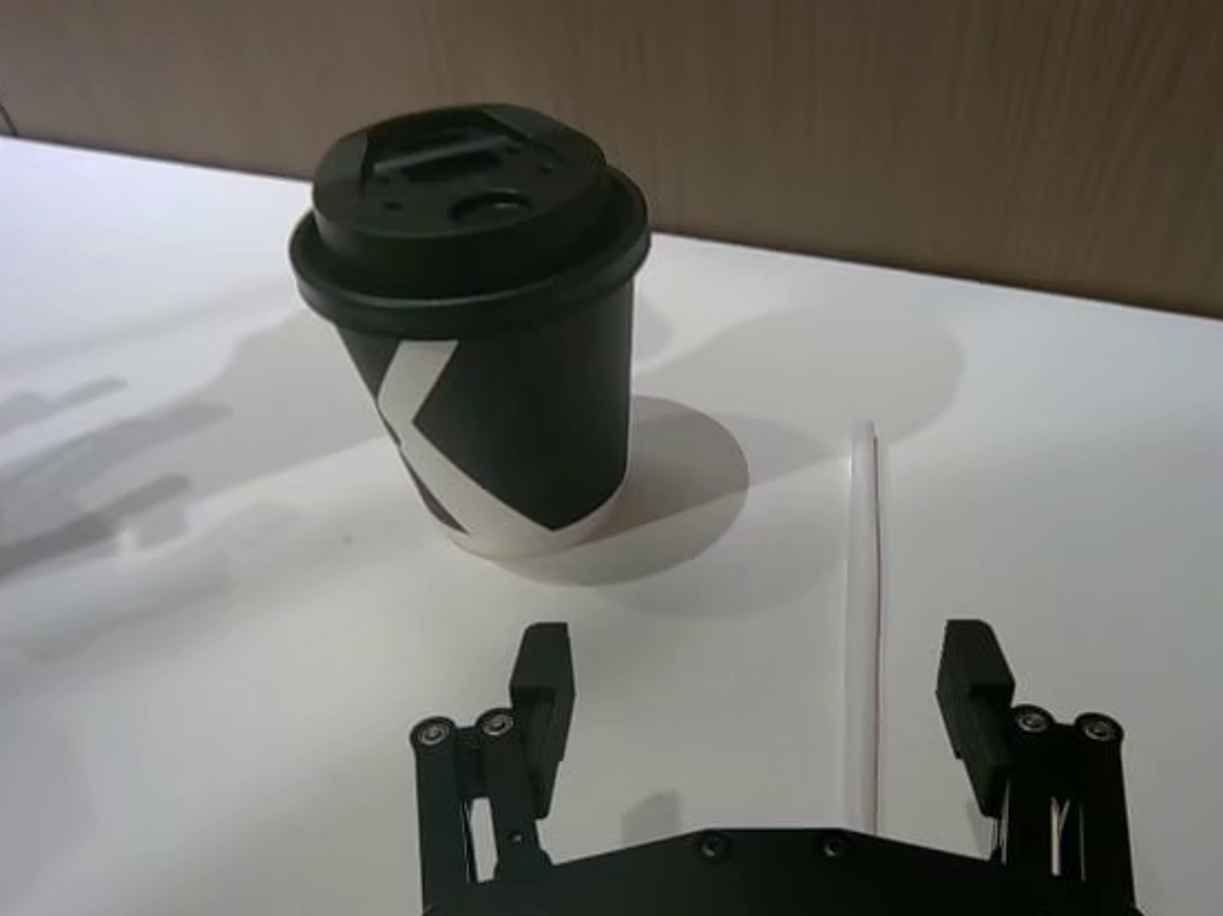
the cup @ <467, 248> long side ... 11.5 cm
